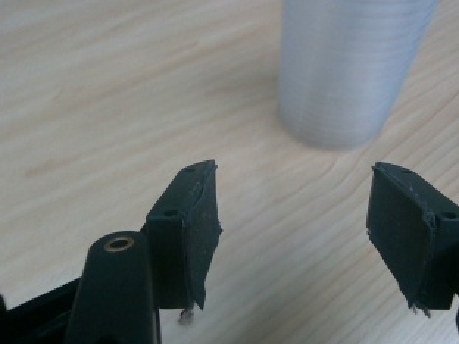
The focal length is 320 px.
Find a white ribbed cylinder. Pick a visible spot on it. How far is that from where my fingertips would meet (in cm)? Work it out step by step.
Where the fingertips would meet: at (292, 197), depth ≈ 11.4 cm
White ribbed cylinder: at (350, 38), depth ≈ 12.8 cm
Ahead = object depth - fingertip depth = 12.8 - 11.4 = 1.4 cm
Right of the fingertips ≈ 2.5 cm
Down from the fingertips ≈ -6.3 cm
Straight-line distance = √(ahead² + right² + down²) = √(1.4² + 2.5² + (-6.3)²) = 6.9 cm
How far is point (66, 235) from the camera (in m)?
0.16
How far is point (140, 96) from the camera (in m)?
0.22
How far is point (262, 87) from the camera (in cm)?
22.5
